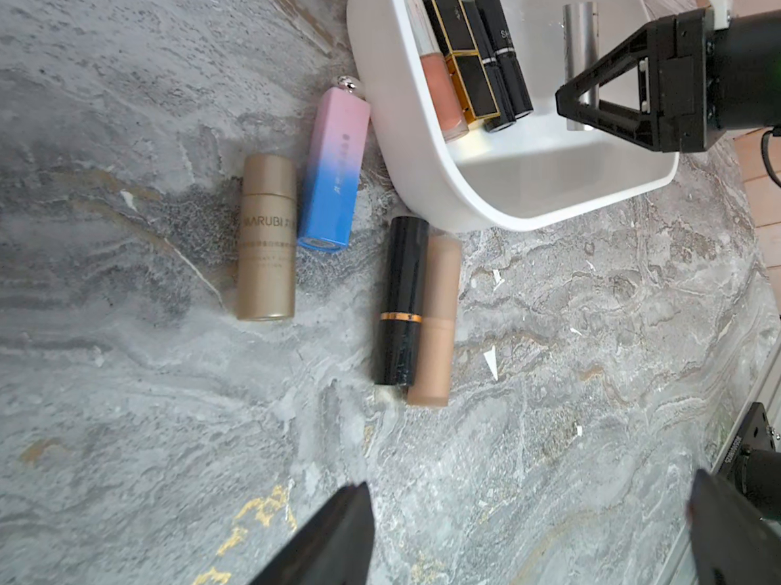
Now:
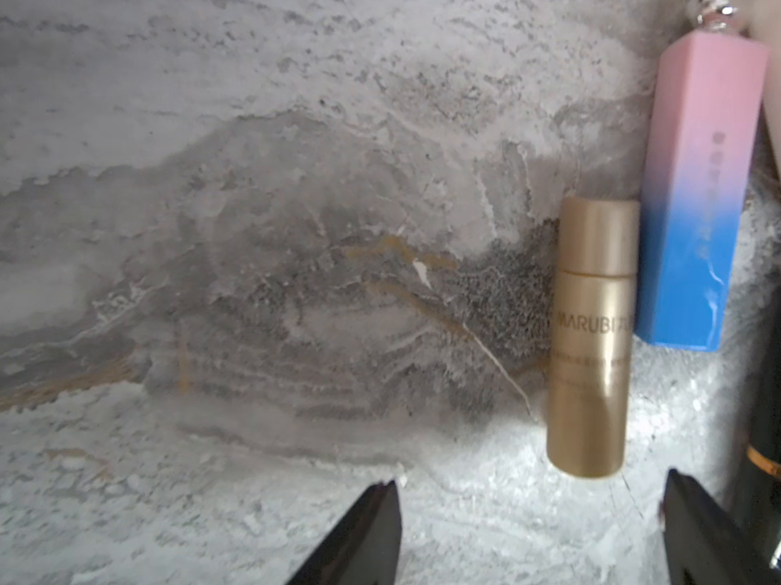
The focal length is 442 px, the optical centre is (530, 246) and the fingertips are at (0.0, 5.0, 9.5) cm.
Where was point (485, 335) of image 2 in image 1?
[184, 248]
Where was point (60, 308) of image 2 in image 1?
out of view
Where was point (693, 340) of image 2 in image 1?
[335, 238]
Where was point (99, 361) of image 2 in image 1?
out of view
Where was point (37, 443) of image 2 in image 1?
out of view
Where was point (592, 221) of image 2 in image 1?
[267, 164]
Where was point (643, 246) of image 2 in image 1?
[302, 191]
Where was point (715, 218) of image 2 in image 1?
[344, 174]
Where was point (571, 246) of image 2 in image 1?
[252, 179]
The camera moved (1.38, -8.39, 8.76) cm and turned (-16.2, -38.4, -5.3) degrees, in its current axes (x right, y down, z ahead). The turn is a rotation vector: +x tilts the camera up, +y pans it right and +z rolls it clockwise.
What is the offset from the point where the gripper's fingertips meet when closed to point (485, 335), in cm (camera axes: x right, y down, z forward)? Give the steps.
In image 1: (184, 248)
Lens distortion: small
With the camera's turn undone = (184, 248) rotated by (16.2, 38.4, 5.3) degrees = (535, 115)
Shift in y = 115 - 335 = -220 px
Pixels from centre = 115 - 246 = -131 px
Depth = (focal length * move down - pixels from centre * move ahead) / shift = (442 * (-8.39) - (-131) * 8.76) / (-220) = (-3708.38 - (-1147.56)) / (-220) = -2560.82 / (-220) = 11.6 cm
Right of the camera = (x - centre x) * depth / focal length = (485 - 530) * 11.6 / 442 = -1.2 cm
Down from the camera = (y - centre y) * depth / focal length = (335 - 246) * 11.6 / 442 = 2.3 cm
From the fingertips = (right, down, depth) - fingertips = (-1.2, 2.3, 11.6) - (0.0, 5.0, 9.5) = (-1.2, -2.7, 2.1) cm
Is that point where the fingertips would close? no
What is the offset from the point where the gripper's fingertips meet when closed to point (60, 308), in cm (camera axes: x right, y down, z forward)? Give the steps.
In image 1: out of view, so can't triangulate
Depth by eye: about 10.3 cm
Right of the camera: about -11.0 cm
Down from the camera: about 1.3 cm
From the fingertips = (right, down, depth) - fingertips = (-11.0, 1.3, 10.3) - (0.0, 5.0, 9.5) = (-11.0, -3.7, 0.8) cm
Is that point where the fingertips would close? no
